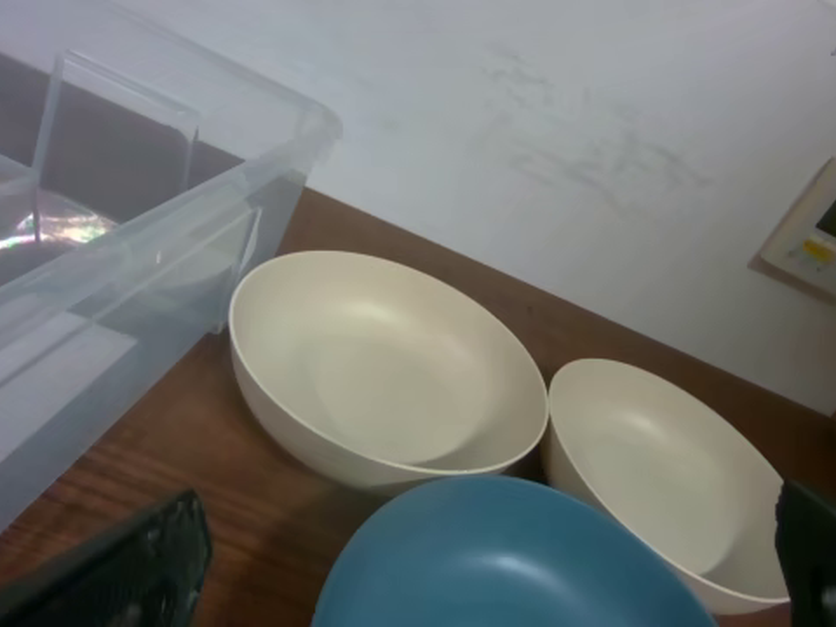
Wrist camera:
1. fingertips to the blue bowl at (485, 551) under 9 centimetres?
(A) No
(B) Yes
A
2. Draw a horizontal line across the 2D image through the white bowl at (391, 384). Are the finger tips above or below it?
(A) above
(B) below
B
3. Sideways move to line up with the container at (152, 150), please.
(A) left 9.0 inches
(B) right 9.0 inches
A
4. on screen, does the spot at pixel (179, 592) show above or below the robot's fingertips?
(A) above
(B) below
B
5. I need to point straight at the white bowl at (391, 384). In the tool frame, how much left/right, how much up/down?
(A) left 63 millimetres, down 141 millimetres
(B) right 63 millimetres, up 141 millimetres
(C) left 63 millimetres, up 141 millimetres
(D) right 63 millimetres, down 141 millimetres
A
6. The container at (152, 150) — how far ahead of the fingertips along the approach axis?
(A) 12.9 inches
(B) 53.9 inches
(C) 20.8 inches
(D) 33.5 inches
A
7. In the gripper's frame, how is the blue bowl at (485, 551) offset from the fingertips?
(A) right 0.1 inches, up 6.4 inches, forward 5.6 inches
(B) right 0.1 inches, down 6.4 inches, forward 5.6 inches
B
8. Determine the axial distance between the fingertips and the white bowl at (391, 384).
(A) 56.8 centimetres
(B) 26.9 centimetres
B
